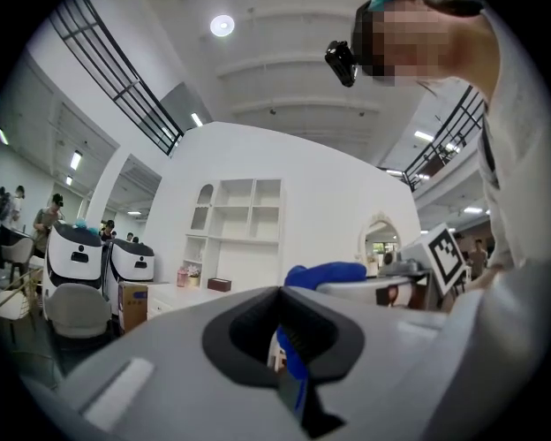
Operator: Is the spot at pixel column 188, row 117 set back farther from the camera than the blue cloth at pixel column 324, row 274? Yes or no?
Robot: Yes.
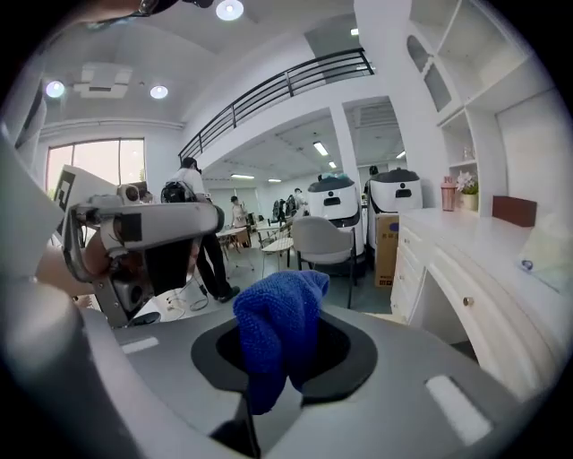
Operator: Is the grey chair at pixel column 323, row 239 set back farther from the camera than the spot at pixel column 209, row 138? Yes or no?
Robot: No.
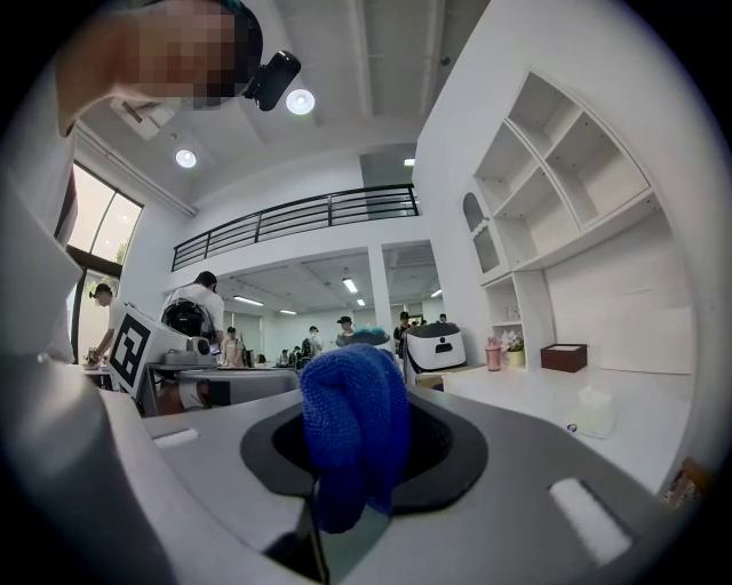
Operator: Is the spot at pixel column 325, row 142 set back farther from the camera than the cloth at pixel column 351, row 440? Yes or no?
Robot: Yes.
